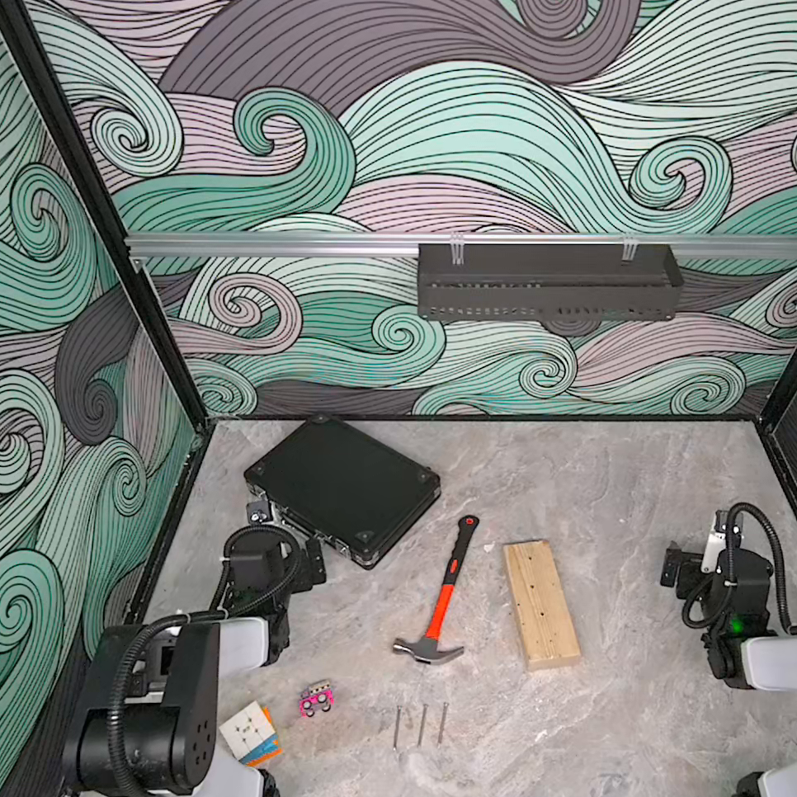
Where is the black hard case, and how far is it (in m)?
(328, 476), 1.059 m
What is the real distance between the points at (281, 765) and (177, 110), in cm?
91.0
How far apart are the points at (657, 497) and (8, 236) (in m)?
1.057
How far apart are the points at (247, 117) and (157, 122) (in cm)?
12.8
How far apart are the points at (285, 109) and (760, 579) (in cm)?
87.3
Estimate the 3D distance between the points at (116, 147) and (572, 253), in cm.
69.7
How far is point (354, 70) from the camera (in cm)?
80.2
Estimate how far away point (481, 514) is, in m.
1.079
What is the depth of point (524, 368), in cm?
119.3
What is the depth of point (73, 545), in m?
0.878
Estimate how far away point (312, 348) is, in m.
1.154
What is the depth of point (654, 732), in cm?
84.1
